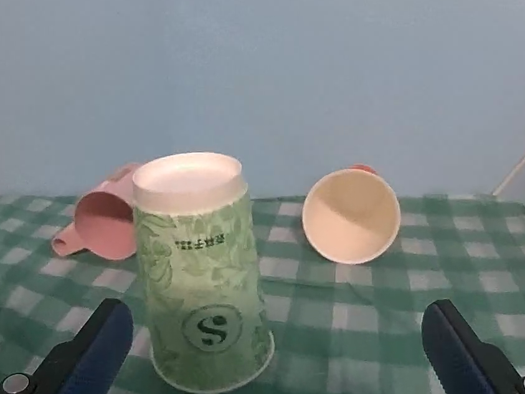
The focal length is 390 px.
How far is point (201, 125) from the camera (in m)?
0.448
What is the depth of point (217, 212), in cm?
18.2
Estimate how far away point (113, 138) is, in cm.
46.0
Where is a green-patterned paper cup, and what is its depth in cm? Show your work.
Location: (205, 312)
Edges: (143, 282), (257, 263)
Size in pixels = √((257 − 143)² + (282 − 263)²) = 116 px
Actual size ≈ 6.4 cm
Distance = focal length × actual size / size in pixels = 390 × 6.4 / 116 = 21.5 cm
